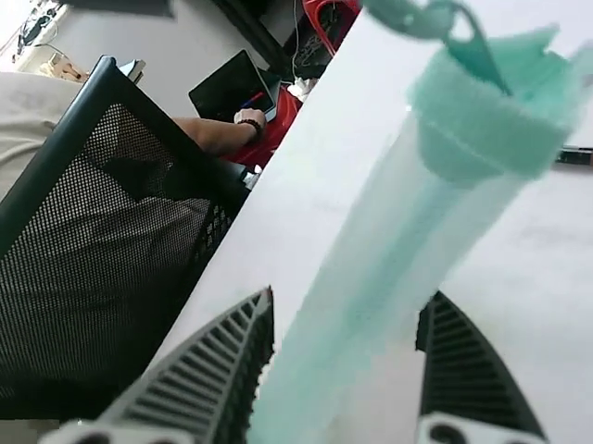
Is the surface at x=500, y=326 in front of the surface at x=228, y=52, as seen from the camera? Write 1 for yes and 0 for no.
1

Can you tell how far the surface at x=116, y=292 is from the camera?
The surface at x=116, y=292 sits about 59 centimetres away.

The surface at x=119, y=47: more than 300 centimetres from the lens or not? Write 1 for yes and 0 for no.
0

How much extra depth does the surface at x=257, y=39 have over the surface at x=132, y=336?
Just about 143 centimetres.

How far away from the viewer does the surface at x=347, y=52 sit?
About 51 centimetres.

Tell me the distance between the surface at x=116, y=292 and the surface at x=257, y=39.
About 177 centimetres, straight-line.

